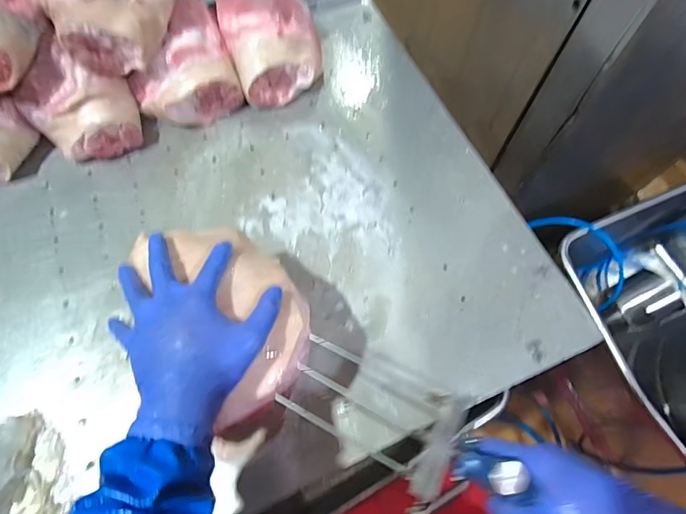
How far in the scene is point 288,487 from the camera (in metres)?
0.483

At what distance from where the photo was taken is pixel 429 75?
1038mm

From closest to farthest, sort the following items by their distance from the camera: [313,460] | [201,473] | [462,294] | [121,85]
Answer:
[201,473]
[313,460]
[462,294]
[121,85]

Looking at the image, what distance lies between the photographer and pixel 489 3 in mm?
807

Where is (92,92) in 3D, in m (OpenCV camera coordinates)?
(-0.367, -0.242, 0.599)

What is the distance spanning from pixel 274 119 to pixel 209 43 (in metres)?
0.155

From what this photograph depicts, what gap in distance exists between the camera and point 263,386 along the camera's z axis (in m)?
0.388

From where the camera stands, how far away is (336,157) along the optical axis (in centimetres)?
66.9

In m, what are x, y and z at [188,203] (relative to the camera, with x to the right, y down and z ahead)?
(-0.242, -0.084, 0.639)

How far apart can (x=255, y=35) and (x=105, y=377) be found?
55.1 cm

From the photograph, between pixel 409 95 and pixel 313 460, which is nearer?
pixel 313 460

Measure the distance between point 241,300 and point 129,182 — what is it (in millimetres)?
379

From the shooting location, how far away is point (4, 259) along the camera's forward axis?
1.940ft

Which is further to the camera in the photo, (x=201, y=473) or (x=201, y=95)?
(x=201, y=95)

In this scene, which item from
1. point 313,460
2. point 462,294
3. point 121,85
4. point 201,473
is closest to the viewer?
point 201,473

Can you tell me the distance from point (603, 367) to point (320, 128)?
0.742 m

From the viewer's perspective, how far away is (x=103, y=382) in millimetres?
533

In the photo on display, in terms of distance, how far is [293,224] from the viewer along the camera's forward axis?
2.037ft

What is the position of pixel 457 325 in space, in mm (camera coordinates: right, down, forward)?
(158, 94, 557)

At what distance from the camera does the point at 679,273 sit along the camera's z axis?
127.9 cm

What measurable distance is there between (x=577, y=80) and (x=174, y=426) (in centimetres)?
72.4

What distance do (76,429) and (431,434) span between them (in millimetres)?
433

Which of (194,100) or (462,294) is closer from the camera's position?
(462,294)
